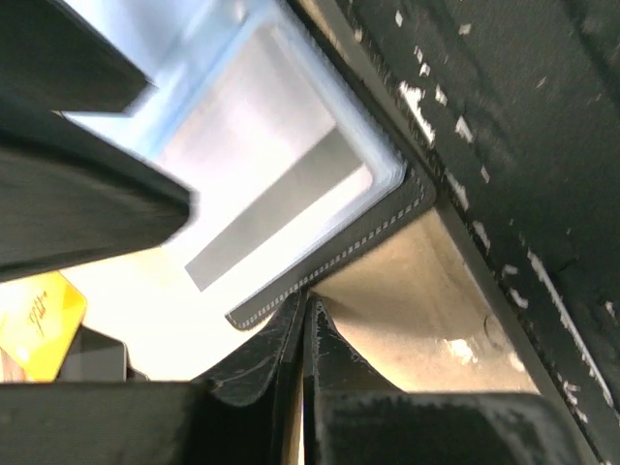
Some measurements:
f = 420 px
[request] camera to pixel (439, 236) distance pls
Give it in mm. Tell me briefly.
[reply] Roughly 120 millimetres.
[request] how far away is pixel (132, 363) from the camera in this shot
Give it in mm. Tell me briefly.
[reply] 228 millimetres from the camera.
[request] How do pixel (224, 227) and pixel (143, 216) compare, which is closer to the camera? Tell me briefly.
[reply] Pixel (143, 216) is closer to the camera.
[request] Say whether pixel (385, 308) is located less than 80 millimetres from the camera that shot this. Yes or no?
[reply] No
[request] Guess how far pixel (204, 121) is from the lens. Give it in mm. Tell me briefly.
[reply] 143 millimetres.
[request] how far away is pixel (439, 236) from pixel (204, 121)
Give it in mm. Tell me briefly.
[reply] Close to 86 millimetres.
